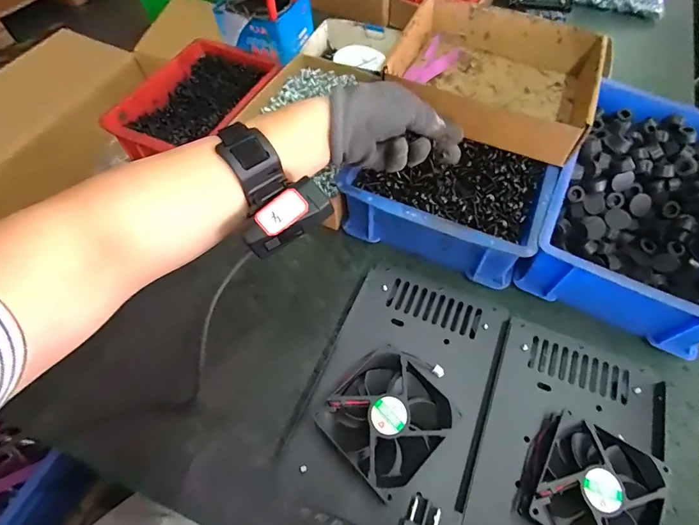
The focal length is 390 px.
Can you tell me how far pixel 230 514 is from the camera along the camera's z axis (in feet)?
1.04

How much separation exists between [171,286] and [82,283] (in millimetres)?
167

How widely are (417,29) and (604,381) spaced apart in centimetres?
43.2

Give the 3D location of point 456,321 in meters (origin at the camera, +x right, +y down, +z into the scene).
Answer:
(0.110, 0.060, 0.390)

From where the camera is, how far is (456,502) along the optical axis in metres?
0.30

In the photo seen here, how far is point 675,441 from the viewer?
341 mm

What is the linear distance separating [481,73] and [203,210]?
0.39 m

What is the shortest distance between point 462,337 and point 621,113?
0.37 meters

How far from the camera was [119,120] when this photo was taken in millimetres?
491

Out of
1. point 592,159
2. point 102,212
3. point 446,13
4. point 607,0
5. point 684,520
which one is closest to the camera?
point 102,212

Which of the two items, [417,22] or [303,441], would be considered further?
[417,22]

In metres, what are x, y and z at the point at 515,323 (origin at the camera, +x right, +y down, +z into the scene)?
(0.172, 0.062, 0.388)

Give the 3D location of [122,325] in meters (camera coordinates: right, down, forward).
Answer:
(-0.222, 0.063, 0.418)

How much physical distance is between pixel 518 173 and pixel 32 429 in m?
0.52

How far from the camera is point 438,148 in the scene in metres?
0.39

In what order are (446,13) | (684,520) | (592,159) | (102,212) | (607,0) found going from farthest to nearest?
1. (607,0)
2. (446,13)
3. (592,159)
4. (684,520)
5. (102,212)

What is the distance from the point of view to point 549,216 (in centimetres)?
36.9

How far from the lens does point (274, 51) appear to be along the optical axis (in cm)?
54.2

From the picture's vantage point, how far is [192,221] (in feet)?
0.96

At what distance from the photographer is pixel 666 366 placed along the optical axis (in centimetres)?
37.2

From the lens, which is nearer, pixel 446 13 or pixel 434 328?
pixel 434 328

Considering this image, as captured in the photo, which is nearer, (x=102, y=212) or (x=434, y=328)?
(x=102, y=212)

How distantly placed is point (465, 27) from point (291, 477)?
1.800 feet
